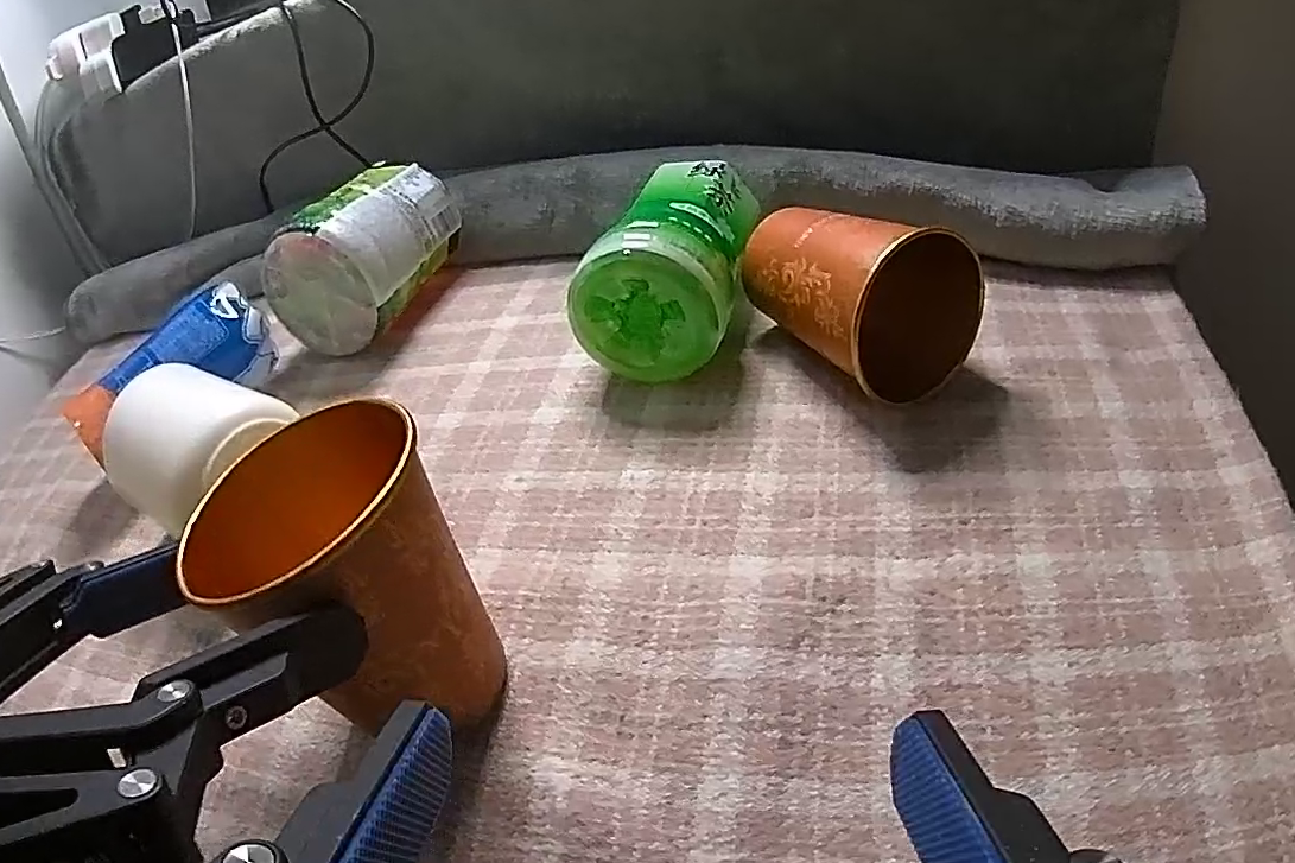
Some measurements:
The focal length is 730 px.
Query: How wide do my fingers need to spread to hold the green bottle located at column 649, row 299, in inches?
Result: 2.3 inches
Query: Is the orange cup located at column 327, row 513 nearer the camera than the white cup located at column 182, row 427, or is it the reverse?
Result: The orange cup
